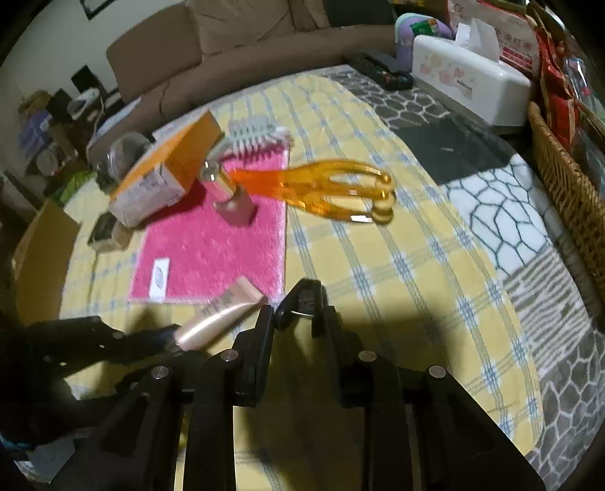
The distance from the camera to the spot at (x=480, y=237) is 13.6cm.
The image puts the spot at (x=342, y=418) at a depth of 10.5cm.
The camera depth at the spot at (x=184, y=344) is 13.0cm.
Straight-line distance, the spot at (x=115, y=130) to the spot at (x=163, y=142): 87.6cm.
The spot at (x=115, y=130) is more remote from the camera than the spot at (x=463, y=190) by 51.2cm.
